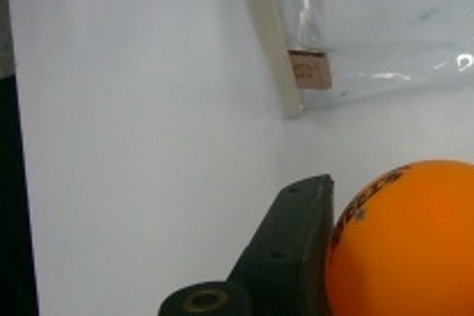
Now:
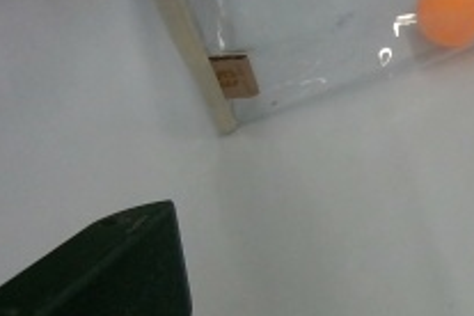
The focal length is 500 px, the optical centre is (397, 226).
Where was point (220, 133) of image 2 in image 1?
[287, 117]
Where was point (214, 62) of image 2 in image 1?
[292, 55]
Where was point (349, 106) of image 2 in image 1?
[418, 109]
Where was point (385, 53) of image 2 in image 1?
[465, 59]
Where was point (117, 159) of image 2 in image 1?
[183, 124]
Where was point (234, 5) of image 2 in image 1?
out of view
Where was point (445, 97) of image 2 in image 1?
out of view
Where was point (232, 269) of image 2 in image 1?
hidden
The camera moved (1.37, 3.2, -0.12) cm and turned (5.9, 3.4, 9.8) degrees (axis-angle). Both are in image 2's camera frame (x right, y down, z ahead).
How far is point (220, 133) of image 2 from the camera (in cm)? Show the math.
Same point in image 1: (287, 117)
Lens distortion: small
Without the rotation = (287, 117) rotated by (-5.9, -3.4, -9.8) degrees = (245, 191)
Shift in y = 191 - 133 = 58 px
Pixels from centre = 191 - 226 = -35 px
Depth = (focal length * move down - pixels from centre * move ahead) / shift = (500 * 3.2 - (-35) * (-0.12)) / 58 = (1600 - 4.2) / 58 = 1595.8 / 58 = 27.5 cm
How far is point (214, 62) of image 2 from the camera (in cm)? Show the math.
Same point in image 1: (292, 55)
Lens distortion: small
Without the rotation = (292, 55) rotated by (-5.9, -3.4, -9.8) degrees = (241, 131)
Shift in y = 131 - 62 = 69 px
Pixels from centre = 131 - 226 = -95 px
Depth = (focal length * move down - pixels from centre * move ahead) / shift = (500 * 3.2 - (-95) * (-0.12)) / 69 = (1600 - 11.4) / 69 = 1588.6 / 69 = 23.0 cm
